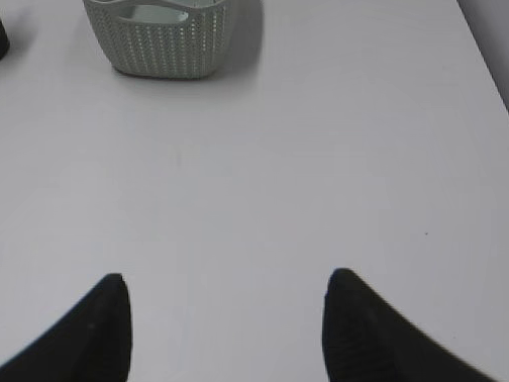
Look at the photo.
my fingertips and the basket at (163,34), less than 19 cm apart? Return a boolean.
=> False
